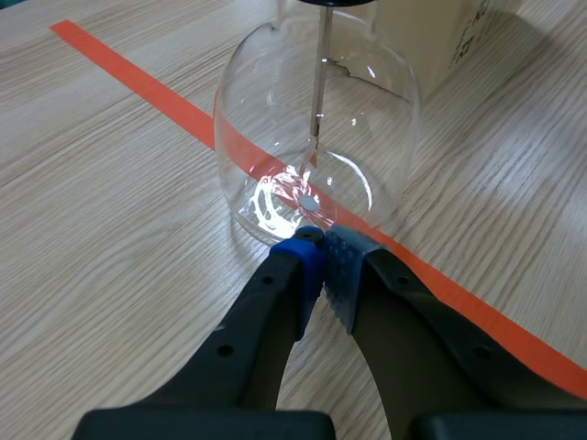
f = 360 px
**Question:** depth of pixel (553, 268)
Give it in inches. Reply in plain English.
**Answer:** Roughly 7.3 inches.

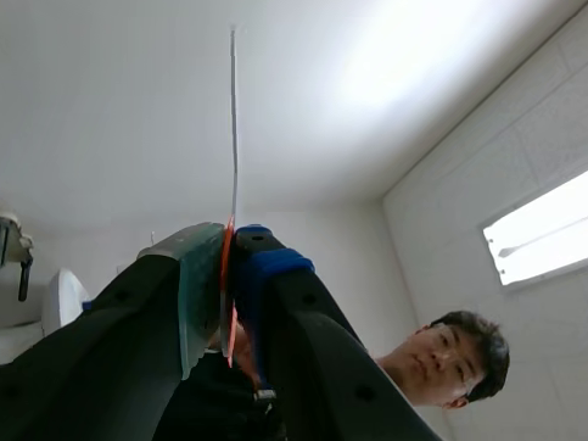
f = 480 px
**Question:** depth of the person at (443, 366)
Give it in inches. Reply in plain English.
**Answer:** Roughly 32.0 inches.

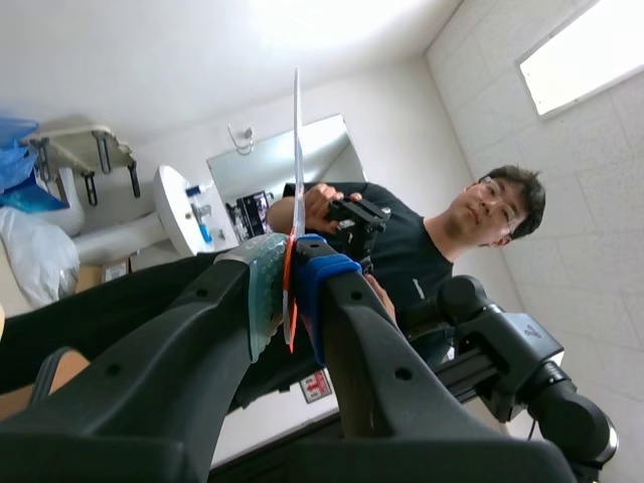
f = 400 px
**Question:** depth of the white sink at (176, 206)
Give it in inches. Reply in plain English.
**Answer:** Roughly 81.0 inches.

